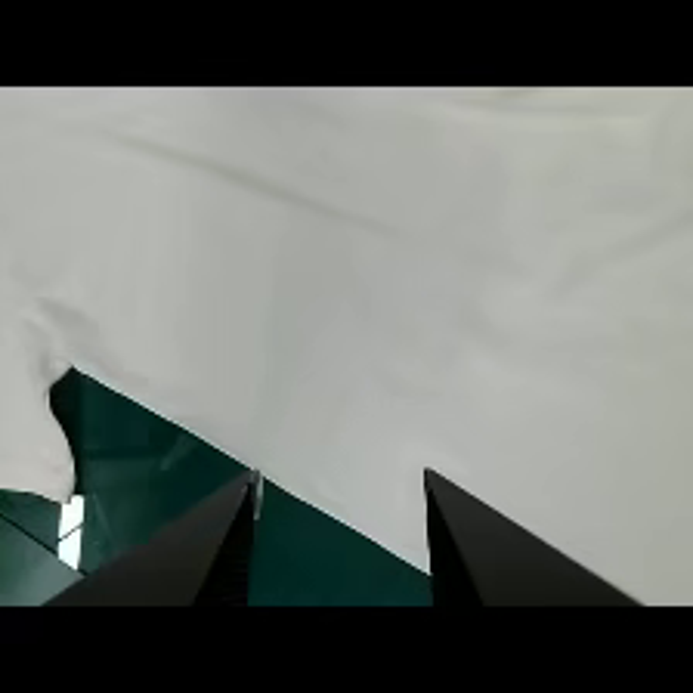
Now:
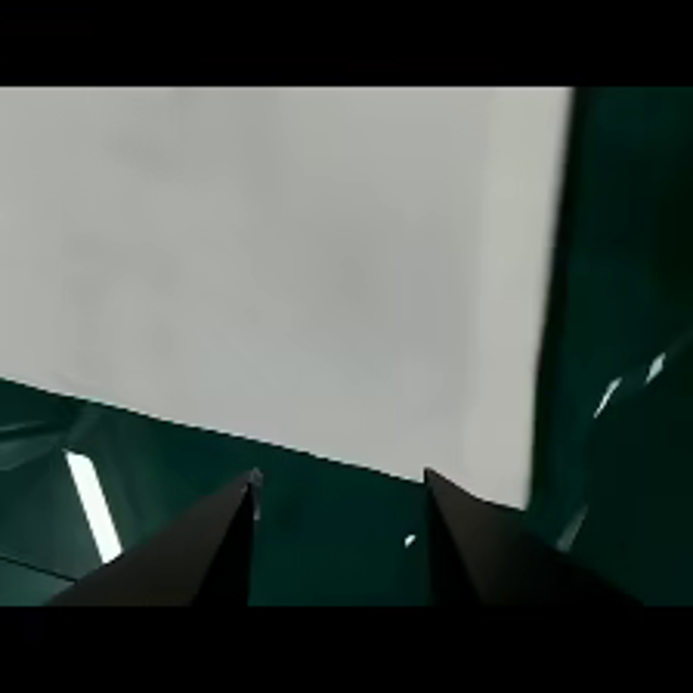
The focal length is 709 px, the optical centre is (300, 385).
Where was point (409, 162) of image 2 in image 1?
out of view
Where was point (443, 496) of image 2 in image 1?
on the gripper
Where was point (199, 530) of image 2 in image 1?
on the gripper
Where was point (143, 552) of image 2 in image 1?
on the gripper
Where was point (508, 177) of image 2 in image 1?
out of view
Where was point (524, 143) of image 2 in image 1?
out of view
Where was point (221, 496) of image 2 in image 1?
on the gripper
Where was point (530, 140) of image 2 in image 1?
out of view
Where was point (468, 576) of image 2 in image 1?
on the gripper
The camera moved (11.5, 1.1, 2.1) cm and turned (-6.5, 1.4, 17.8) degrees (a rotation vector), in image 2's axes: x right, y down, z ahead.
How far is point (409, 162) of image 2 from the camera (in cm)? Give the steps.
Match in image 1: out of view, so can't triangulate
Depth: about 23.4 cm
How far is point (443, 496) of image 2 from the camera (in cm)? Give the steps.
Match in image 1: it moves with the camera, so can't triangulate
Depth: about 16.3 cm
